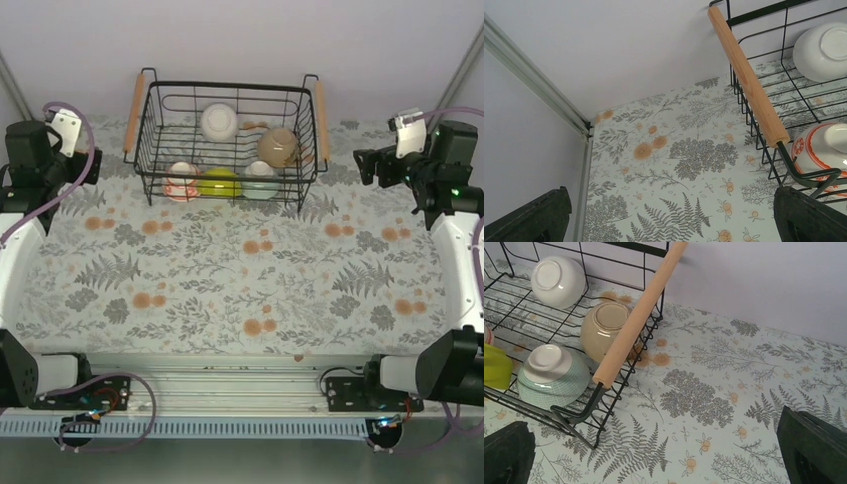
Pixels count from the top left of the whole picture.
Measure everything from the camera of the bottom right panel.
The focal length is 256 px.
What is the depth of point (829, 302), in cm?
42.7
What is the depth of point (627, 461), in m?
0.37
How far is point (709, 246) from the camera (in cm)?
42.3
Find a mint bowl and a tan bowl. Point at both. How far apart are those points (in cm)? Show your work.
Mint bowl: at (553, 376), depth ≈ 36.8 cm
Tan bowl: at (605, 331), depth ≈ 40.3 cm
Gap in the image plane ≈ 9.7 cm
Depth gap = 40.3 − 36.8 = 3.5 cm
Distance = √(gap in the image plane² + depth gap²) = √(9.7² + 3.5²) = 10.3 cm
